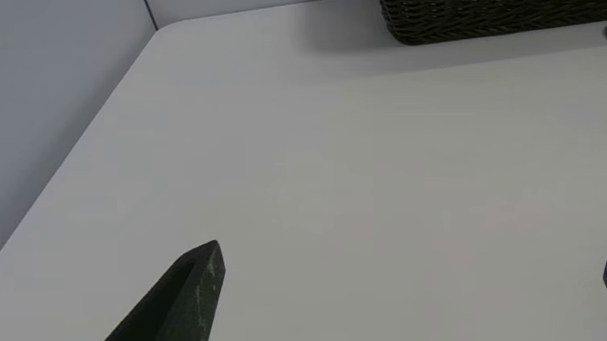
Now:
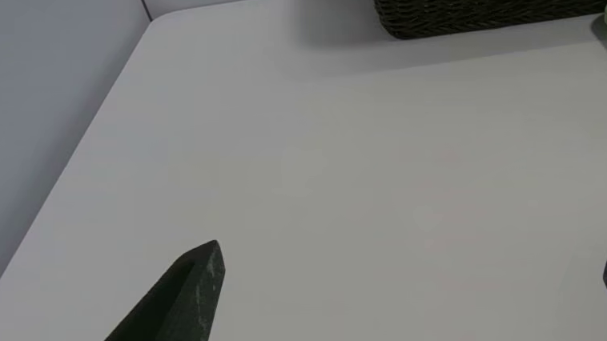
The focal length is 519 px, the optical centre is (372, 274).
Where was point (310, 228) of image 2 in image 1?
[311, 228]
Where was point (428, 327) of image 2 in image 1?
[437, 330]
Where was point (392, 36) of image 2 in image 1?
[400, 42]
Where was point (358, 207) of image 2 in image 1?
[363, 207]
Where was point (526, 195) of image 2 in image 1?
[541, 195]
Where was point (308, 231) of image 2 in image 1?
[310, 231]
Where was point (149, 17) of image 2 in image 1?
[155, 26]
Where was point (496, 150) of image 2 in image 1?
[508, 151]
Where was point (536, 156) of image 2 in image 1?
[550, 156]
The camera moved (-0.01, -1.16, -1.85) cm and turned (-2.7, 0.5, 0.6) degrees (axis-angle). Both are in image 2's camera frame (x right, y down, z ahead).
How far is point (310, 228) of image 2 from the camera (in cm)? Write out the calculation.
Match in image 1: (311, 228)
Lens distortion: small
Corrected for the turn = (311, 228) rotated by (2.7, -0.5, -0.6) degrees = (305, 204)
Parallax in y = 204 - 228 = -24 px
Pixels from centre = 204 - 274 = -70 px
Depth = (focal length × move down - pixels from centre × move ahead) / parallax = (519 × (-1.16) - (-70) × (-1.85)) / (-24) = (-602.04 - 129.5) / (-24) = -731.54 / (-24) = 30.5 cm
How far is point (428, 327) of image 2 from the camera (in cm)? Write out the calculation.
Match in image 1: (437, 330)
Lens distortion: small
Corrected for the turn = (437, 330) rotated by (2.7, -0.5, -0.6) degrees = (433, 305)
Parallax in y = 305 - 327 = -22 px
Pixels from centre = 305 - 274 = 31 px
Depth = (focal length × move down - pixels from centre × move ahead) / parallax = (519 × (-1.16) - 31 × (-1.85)) / (-22) = (-602.04 - (-57.35)) / (-22) = -544.69 / (-22) = 24.8 cm
